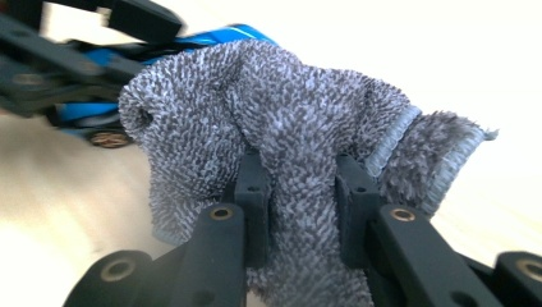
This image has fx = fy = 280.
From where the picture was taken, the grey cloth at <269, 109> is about 2.9 inches away.
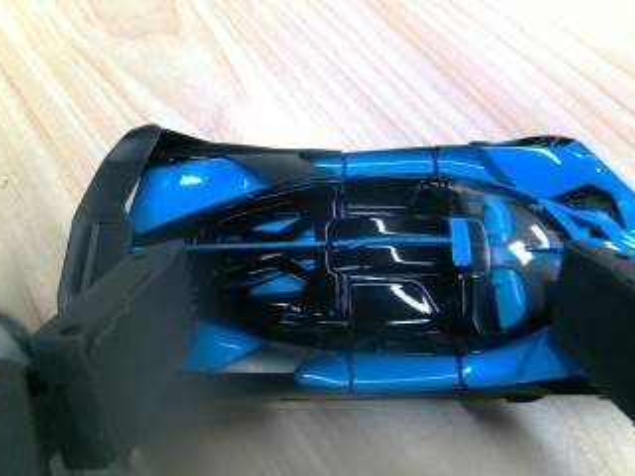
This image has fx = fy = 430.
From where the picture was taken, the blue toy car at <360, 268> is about 3.7 inches away.
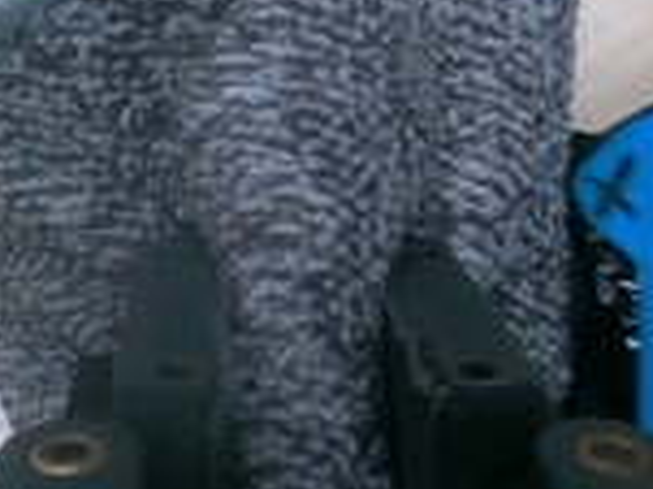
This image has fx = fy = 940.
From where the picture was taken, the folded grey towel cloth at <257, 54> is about 3.3 inches away.
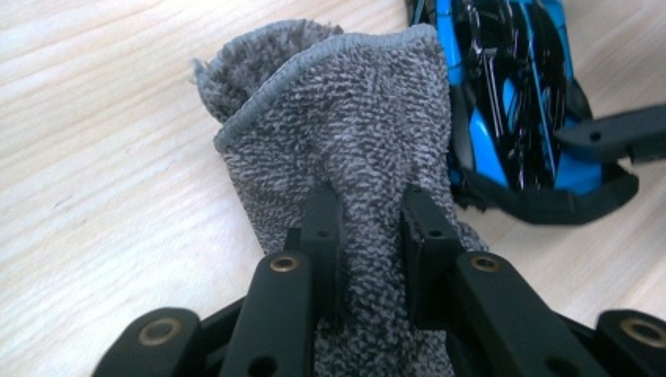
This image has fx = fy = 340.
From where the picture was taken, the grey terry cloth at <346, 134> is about 3.4 inches away.
